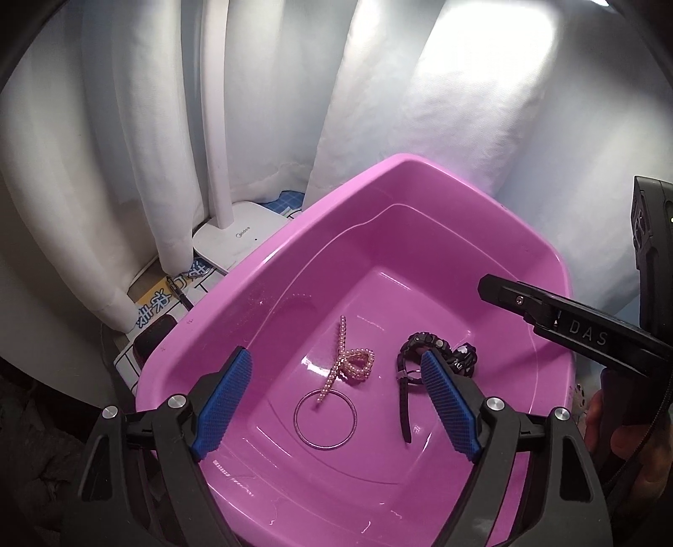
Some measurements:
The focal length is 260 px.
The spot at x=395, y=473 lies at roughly 0.24m from the camera.
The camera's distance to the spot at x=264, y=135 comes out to 0.33m.
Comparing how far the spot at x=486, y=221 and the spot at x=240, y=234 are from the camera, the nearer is the spot at x=486, y=221.
